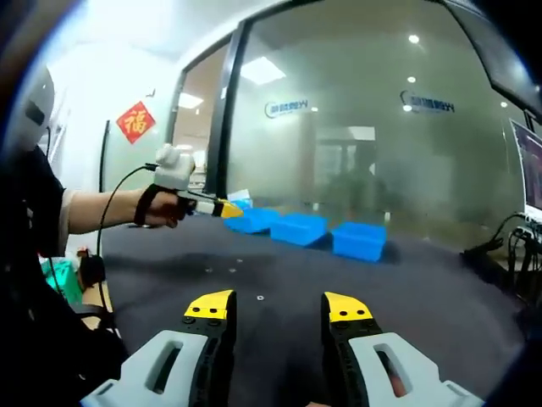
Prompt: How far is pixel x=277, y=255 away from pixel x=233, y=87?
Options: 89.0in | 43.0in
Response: 43.0in

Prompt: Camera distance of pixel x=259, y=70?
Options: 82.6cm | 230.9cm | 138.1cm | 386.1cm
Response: 82.6cm

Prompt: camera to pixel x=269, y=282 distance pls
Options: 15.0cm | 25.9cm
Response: 25.9cm

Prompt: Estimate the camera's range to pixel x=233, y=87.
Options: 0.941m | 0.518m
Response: 0.941m

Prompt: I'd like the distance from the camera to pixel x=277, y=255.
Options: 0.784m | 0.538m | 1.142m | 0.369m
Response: 0.369m

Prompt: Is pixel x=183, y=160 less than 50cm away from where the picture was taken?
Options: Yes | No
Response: Yes

